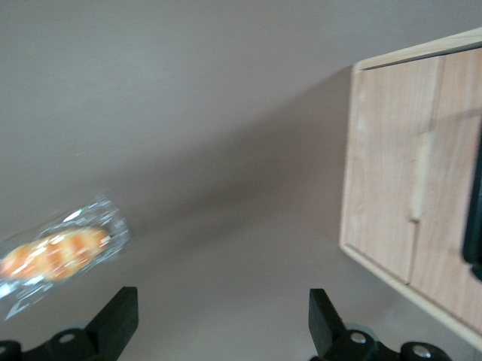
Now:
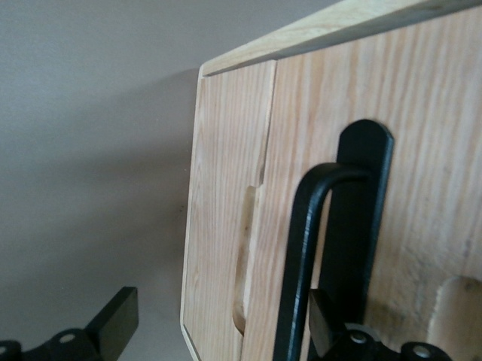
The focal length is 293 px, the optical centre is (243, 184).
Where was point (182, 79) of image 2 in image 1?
[344, 73]
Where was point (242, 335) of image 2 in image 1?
[417, 223]
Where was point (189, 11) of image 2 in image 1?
[349, 27]
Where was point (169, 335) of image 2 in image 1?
[333, 254]
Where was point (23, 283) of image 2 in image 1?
[257, 211]
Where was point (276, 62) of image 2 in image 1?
[441, 57]
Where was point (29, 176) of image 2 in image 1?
[263, 144]
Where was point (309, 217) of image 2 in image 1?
out of view
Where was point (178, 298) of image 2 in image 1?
[339, 227]
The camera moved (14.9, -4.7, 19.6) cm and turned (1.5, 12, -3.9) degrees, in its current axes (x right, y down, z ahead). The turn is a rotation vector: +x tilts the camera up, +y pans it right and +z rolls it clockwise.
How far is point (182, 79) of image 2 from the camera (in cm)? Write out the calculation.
Same point in image 1: (344, 73)
Lens distortion: small
Without the rotation = (344, 73) rotated by (-1.5, -12, 3.9) degrees = (285, 92)
Parallax in x = 285 − 182 = 103 px
Pixels from centre = 285 − 243 = 42 px
Depth = (focal length × move right − pixels from centre × move ahead) ÷ parallax = (293 × 14.9 − 42 × 19.6) ÷ 103 = (4365.7 − 823.2) ÷ 103 = 3542.5 ÷ 103 = 34.4 cm
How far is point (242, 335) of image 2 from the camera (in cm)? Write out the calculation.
Same point in image 1: (417, 223)
Lens distortion: small
Without the rotation = (417, 223) rotated by (-1.5, -12, 3.9) degrees = (340, 236)
Parallax in y = 236 − 335 = -99 px
Pixels from centre = 236 − 184 = 52 px
Depth = (focal length × move down − pixels from centre × move ahead) ÷ parallax = (293 × (-4.7) − 52 × 19.6) ÷ (-99) = (-1377.1 − 1019.2) ÷ (-99) = -2396.3 ÷ (-99) = 24.2 cm
